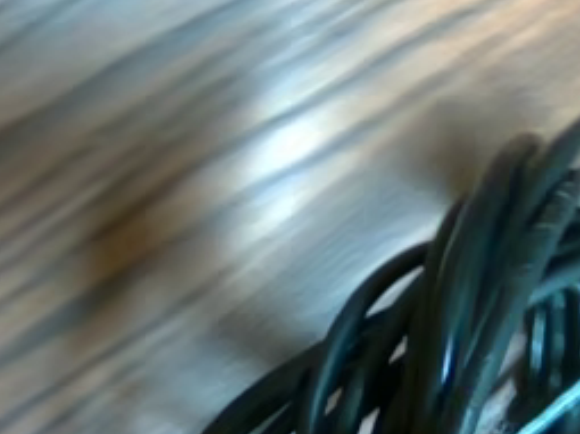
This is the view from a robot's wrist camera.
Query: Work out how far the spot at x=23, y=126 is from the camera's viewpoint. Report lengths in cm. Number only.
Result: 13.3
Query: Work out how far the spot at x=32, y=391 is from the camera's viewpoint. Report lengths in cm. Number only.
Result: 14.2
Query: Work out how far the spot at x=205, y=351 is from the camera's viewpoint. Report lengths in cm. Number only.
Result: 14.8
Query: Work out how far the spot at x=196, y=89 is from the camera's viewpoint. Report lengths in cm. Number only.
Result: 13.8
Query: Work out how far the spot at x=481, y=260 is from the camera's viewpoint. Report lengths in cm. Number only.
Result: 9.1
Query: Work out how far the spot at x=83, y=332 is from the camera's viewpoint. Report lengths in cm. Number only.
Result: 14.2
